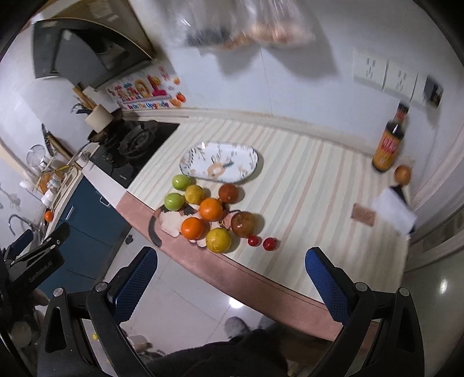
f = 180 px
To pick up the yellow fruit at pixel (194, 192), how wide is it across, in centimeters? about 5.5 cm
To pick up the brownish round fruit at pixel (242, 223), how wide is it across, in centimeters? about 5.8 cm
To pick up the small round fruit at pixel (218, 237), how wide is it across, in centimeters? about 6.1 cm
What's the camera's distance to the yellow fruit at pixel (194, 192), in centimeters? about 50.7 cm
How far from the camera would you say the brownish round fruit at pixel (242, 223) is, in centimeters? about 41.8 cm
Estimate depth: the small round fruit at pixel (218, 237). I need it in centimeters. about 41.0 cm
